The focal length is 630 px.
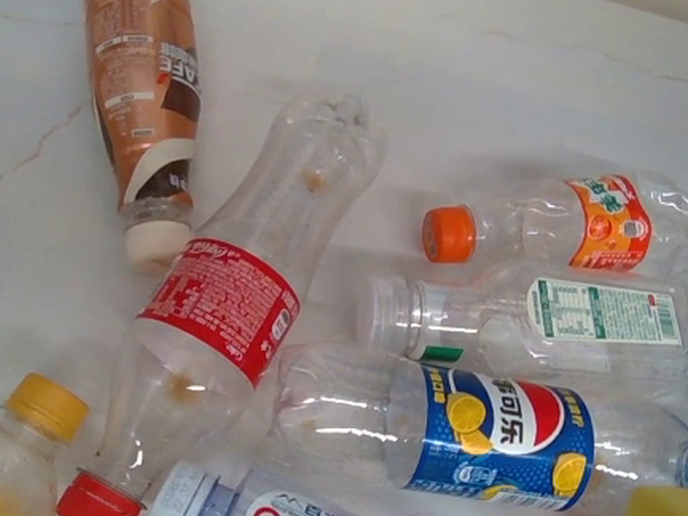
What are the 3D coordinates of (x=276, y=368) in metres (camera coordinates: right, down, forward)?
(-0.030, 0.049, 0.274)

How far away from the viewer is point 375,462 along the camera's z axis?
0.856ft

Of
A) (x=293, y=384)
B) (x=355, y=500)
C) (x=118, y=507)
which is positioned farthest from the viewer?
(x=355, y=500)

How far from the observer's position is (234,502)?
0.762 feet

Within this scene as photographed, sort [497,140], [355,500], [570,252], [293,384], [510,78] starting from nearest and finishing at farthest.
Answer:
[293,384], [355,500], [570,252], [497,140], [510,78]

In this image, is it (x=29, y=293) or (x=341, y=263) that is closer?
(x=29, y=293)

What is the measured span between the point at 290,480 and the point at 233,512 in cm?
3.4

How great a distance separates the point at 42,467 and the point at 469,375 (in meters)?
0.184

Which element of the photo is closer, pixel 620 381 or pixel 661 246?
pixel 620 381

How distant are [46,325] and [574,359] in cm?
25.1

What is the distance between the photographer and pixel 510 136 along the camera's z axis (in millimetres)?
425

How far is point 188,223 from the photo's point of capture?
31.1 centimetres

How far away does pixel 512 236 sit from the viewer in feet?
1.107

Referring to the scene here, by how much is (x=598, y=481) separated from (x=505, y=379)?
57 millimetres

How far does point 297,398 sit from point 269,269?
0.056 metres

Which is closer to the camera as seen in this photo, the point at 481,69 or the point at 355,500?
the point at 355,500

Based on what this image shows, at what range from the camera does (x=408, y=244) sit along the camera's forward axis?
36.5 cm

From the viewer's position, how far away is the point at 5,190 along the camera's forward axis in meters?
0.317

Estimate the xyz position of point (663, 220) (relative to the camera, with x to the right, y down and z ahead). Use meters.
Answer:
(0.172, -0.020, 0.351)

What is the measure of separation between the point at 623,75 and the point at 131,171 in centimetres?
36.7

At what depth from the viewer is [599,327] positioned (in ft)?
0.987

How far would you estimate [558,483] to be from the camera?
26.9 centimetres

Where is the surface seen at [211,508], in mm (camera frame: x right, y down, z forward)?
(-51, 97, 234)
